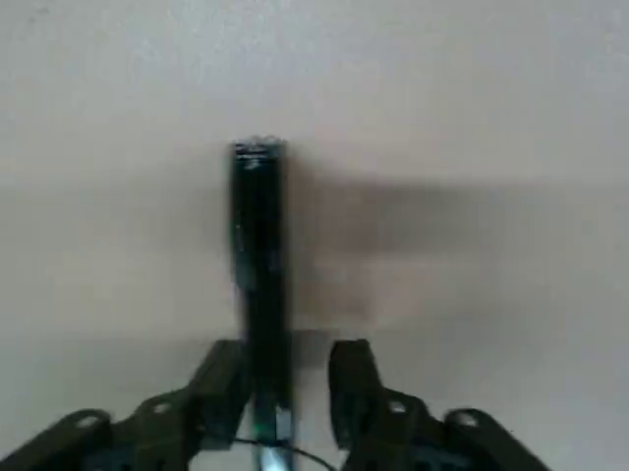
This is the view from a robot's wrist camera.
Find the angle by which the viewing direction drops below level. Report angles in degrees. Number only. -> 73
